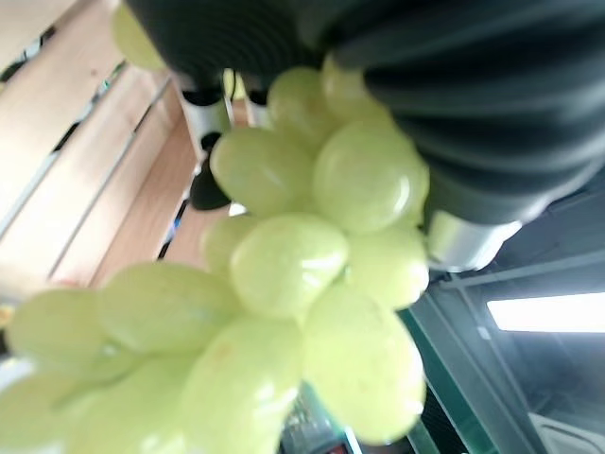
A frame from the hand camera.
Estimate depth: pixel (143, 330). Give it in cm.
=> 6.7 centimetres
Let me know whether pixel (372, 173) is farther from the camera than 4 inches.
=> no
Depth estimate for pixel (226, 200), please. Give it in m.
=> 0.110 metres
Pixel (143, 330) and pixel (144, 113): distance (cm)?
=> 46.6 centimetres
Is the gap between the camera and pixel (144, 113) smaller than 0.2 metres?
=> no
